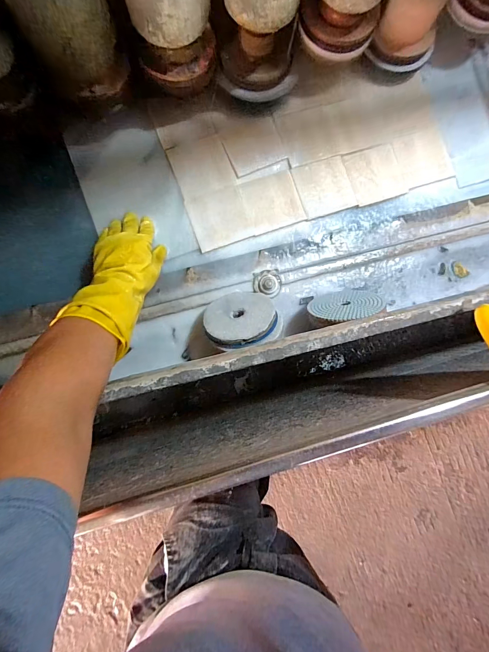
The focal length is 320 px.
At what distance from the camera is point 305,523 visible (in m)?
1.076

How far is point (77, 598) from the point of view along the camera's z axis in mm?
920

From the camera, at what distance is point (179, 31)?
1.270 feet

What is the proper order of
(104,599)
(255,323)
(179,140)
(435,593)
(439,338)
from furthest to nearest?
1. (435,593)
2. (104,599)
3. (439,338)
4. (179,140)
5. (255,323)

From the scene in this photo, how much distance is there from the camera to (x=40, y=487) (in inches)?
8.13

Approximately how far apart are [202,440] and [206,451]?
6.2 centimetres

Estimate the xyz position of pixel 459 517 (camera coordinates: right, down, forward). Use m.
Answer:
(0.749, 0.667, 1.117)

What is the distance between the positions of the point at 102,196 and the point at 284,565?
66.1 cm

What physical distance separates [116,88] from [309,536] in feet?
4.186

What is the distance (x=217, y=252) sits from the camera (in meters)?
0.535

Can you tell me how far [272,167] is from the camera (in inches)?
21.31

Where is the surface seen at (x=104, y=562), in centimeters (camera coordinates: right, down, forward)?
(-41.9, 70.6, 95.6)

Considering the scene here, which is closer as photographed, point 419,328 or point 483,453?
point 419,328

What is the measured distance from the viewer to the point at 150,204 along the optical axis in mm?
529

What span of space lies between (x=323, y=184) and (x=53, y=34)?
413 millimetres

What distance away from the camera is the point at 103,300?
37.3cm

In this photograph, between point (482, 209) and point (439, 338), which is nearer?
point (482, 209)

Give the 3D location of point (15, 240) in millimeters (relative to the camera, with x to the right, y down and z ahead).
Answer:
(-367, -137, 502)

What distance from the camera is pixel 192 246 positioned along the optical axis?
0.533 m

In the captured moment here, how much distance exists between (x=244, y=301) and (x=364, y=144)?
0.351 m

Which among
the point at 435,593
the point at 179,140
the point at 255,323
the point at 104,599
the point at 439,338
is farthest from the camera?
the point at 435,593

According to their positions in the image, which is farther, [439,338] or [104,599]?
[104,599]

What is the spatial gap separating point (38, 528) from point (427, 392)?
0.429 metres
